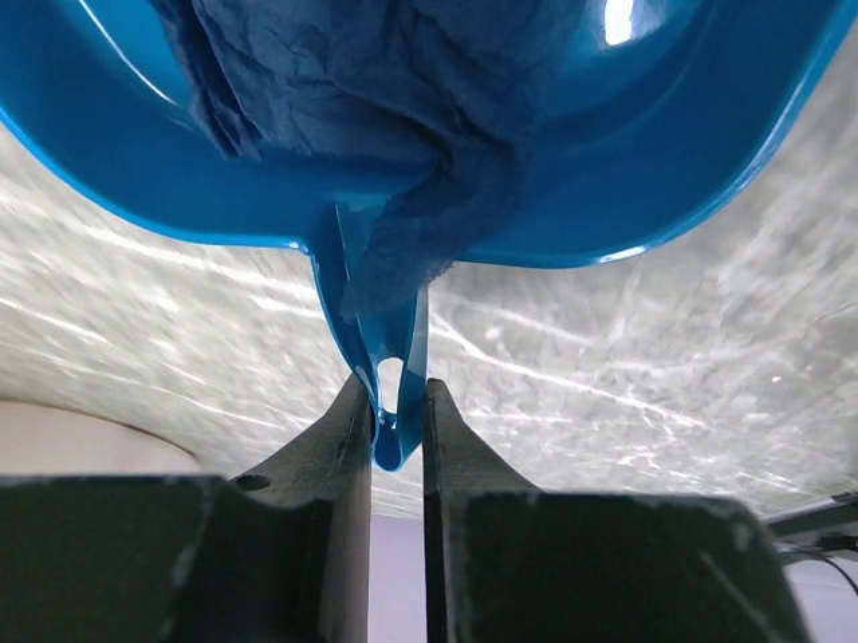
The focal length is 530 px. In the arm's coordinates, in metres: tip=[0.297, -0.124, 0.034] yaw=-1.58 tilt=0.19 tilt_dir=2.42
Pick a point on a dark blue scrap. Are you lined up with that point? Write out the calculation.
Dark blue scrap: pixel (397, 81)
Going straight down, the gripper lands at: (419, 309)
Gap right in the image ≈ -0.002 m
Gap up in the image ≈ 0.082 m
Image right, in the arm's axes = (cos(yaw), sin(yaw)) = (cos(-1.58), sin(-1.58)) = (-0.009, -1.000)
Image up, in the arm's axes = (-sin(yaw), cos(yaw)) = (1.000, -0.009)
Move = gap right × image right + gap up × image up = -0.002 × (-0.009, -1.000) + 0.082 × (1.000, -0.009) = (0.082, 0.001) m
New position = tip + move = (0.297, -0.124) + (0.082, 0.001) = (0.379, -0.123) m
Length of the move = √(0.082² + 0.001²) = 0.082 m
Lined up (within 0.02 m)? 0.082 ≥ 0.02, so no
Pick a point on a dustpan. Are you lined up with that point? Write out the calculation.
Dustpan: pixel (677, 97)
Going straight down, the gripper lands at: (419, 309)
Gap right in the image ≈ 0.045 m
Gap up in the image ≈ 0.082 m
Image right, in the arm's axes = (cos(yaw), sin(yaw)) = (cos(-1.58), sin(-1.58)) = (-0.009, -1.000)
Image up, in the arm's axes = (-sin(yaw), cos(yaw)) = (1.000, -0.009)
Move = gap right × image right + gap up × image up = 0.045 × (-0.009, -1.000) + 0.082 × (1.000, -0.009) = (0.082, -0.046) m
New position = tip + move = (0.297, -0.124) + (0.082, -0.046) = (0.379, -0.170) m
Length of the move = √(0.082² + (-0.046)²) = 0.094 m
Lined up (within 0.02 m)? 0.094 ≥ 0.02, so no
